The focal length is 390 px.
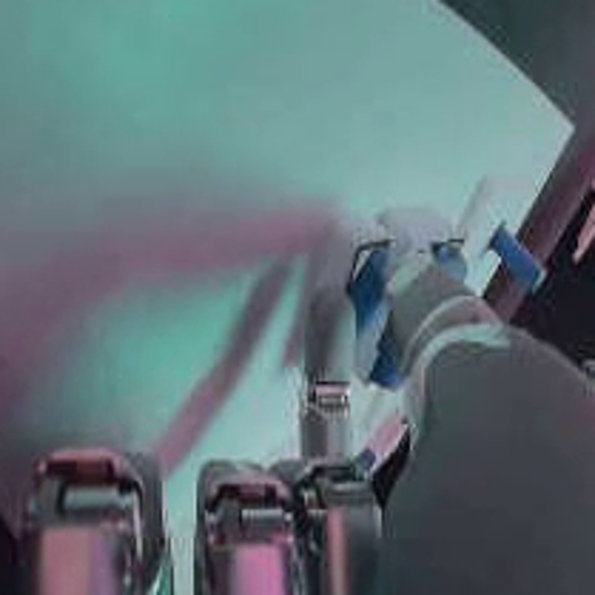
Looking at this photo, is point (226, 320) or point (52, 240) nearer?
point (52, 240)

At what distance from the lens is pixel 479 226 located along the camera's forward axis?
0.709ft

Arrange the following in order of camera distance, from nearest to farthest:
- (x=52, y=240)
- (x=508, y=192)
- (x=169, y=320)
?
(x=52, y=240), (x=169, y=320), (x=508, y=192)

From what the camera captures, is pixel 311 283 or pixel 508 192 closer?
pixel 311 283

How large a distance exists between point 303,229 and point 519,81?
0.421 feet

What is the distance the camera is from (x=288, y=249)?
0.12 meters

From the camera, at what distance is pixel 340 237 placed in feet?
0.44

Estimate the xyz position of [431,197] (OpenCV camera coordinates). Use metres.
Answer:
(0.057, -0.037, 0.164)

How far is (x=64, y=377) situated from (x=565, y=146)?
0.37 metres

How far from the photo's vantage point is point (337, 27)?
86mm

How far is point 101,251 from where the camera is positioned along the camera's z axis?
0.249 ft

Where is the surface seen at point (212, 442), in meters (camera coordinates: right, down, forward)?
(-0.033, 0.042, 0.140)

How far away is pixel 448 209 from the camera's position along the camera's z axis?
0.18m

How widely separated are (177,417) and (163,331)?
0.099ft

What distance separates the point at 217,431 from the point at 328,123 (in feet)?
0.30

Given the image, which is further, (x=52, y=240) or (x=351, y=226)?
(x=351, y=226)

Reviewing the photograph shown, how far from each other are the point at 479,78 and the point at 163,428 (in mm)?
153

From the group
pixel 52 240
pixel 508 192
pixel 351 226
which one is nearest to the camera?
pixel 52 240

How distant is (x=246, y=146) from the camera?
0.291 ft

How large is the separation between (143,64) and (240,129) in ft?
0.09

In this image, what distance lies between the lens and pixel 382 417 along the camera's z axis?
316mm

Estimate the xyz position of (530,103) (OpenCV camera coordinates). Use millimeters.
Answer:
(120, -93, 180)

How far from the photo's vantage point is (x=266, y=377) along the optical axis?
0.14 meters
